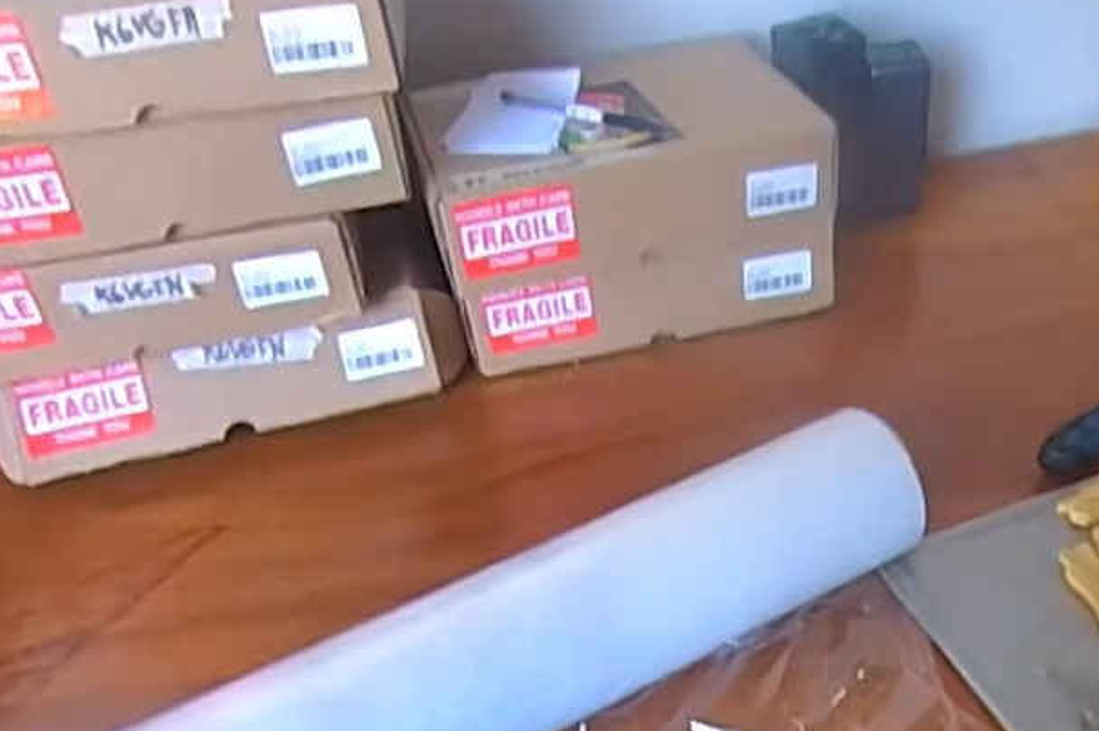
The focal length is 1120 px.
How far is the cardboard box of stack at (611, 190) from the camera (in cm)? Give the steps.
Endpoints: (424, 185), (836, 128)
Actual span ≈ 29.4 cm
Apparent span = √((836 − 424)² + (185 − 128)²) = 416 px
Depth = focal length × actual span ÷ apparent span = 1120 × 29.4 ÷ 416 = 79.2 cm
